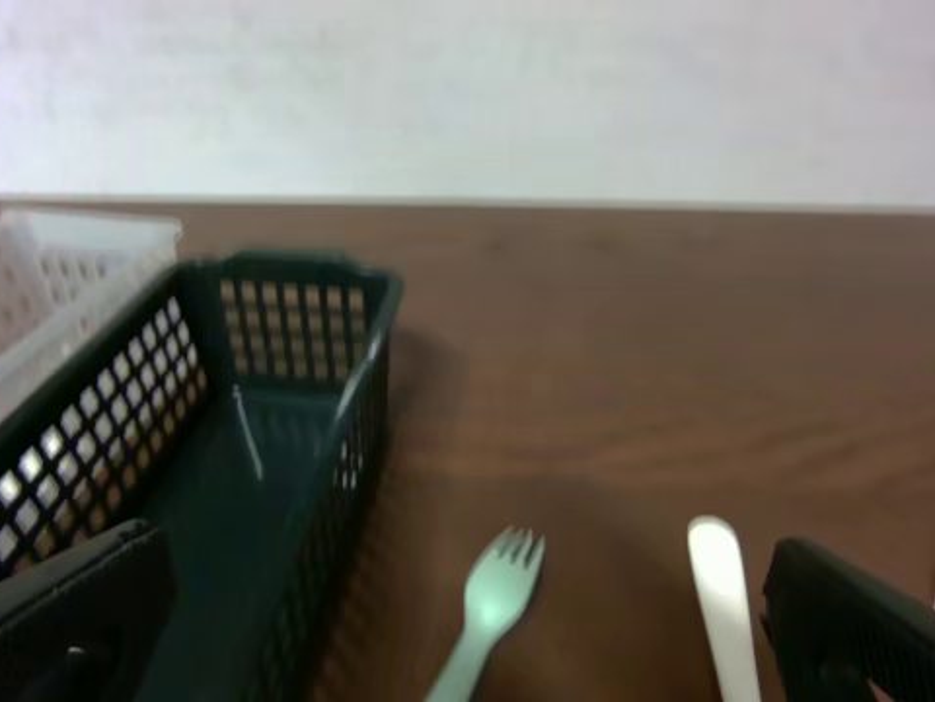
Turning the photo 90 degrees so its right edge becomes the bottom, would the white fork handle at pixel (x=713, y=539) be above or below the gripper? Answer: below
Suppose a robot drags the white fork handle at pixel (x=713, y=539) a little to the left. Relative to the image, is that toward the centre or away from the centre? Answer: toward the centre
